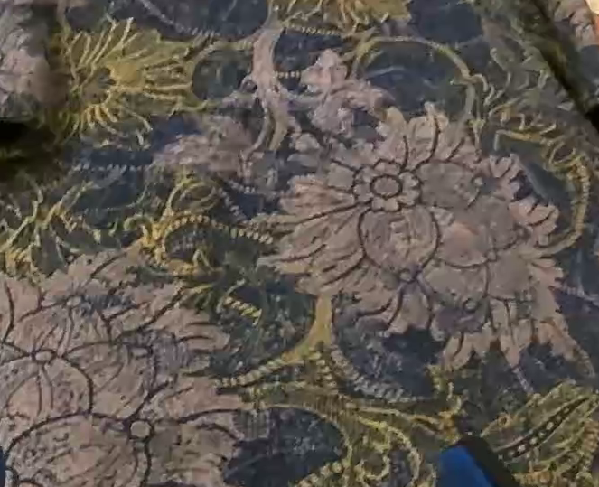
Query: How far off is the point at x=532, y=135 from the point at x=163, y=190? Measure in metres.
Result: About 0.199 m, straight-line.
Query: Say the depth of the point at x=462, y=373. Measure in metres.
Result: It's 0.190 m away.
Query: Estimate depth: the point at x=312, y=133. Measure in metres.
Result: Its depth is about 0.248 m.
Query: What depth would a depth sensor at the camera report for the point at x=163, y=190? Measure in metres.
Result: It's about 0.214 m away.
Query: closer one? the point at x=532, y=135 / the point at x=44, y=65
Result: The point at x=44, y=65 is nearer the lens.
